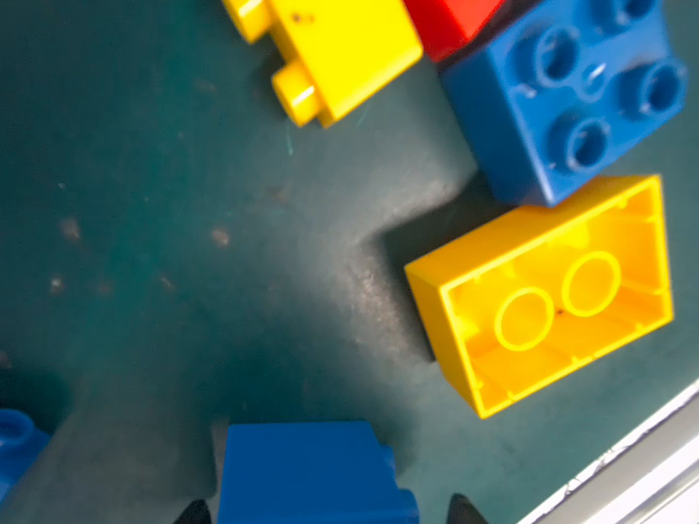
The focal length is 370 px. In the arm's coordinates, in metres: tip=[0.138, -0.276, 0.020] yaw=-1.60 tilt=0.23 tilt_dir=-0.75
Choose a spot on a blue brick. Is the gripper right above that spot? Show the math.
Blue brick: at (317, 518)
Spot straight below the gripper: (324, 500)
Gap right in the image ≈ -0.004 m
Gap up in the image ≈ 0.013 m, ignoring height (the point only appears below the landing spot because of the viewpoint)
Image right, in the arm's axes = (cos(yaw), sin(yaw)) = (cos(-1.60), sin(-1.60)) = (-0.029, -1.000)
Image up, in the arm's axes = (-sin(yaw), cos(yaw)) = (1.000, -0.029)
Move = gap right × image right + gap up × image up = -0.004 × (-0.029, -1.000) + 0.013 × (1.000, -0.029) = (0.013, 0.004) m
Goal = tip + move = (0.138, -0.276) + (0.013, 0.004) = (0.151, -0.272) m
Length of the move = √(0.013² + 0.004²) = 0.014 m
Lined up (within 0.02 m)? 0.014 < 0.02, so yes
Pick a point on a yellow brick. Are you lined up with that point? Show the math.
Yellow brick: at (549, 286)
Spot straight below the gripper: (324, 500)
Gap right in the image ≈ 0.053 m
Gap up in the image ≈ 0.051 m
Image right, in the arm's axes = (cos(yaw), sin(yaw)) = (cos(-1.60), sin(-1.60)) = (-0.029, -1.000)
Image up, in the arm's axes = (-sin(yaw), cos(yaw)) = (1.000, -0.029)
Move = gap right × image right + gap up × image up = 0.053 × (-0.029, -1.000) + 0.051 × (1.000, -0.029) = (0.049, -0.054) m
Goal = tip + move = (0.138, -0.276) + (0.049, -0.054) = (0.187, -0.330) m
Length of the move = √(0.049² + (-0.054)²) = 0.073 m
Lined up (within 0.02 m)? 0.073 ≥ 0.02, so no
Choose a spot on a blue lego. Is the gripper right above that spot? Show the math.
Blue lego: at (574, 84)
Spot straight below the gripper: (324, 500)
Gap right in the image ≈ 0.048 m
Gap up in the image ≈ 0.090 m
Image right, in the arm's axes = (cos(yaw), sin(yaw)) = (cos(-1.60), sin(-1.60)) = (-0.029, -1.000)
Image up, in the arm's axes = (-sin(yaw), cos(yaw)) = (1.000, -0.029)
Move = gap right × image right + gap up × image up = 0.048 × (-0.029, -1.000) + 0.090 × (1.000, -0.029) = (0.089, -0.051) m
Goal = tip + move = (0.138, -0.276) + (0.089, -0.051) = (0.227, -0.327) m
Length of the move = √(0.089² + (-0.051)²) = 0.103 m
Lined up (within 0.02 m)? 0.103 ≥ 0.02, so no
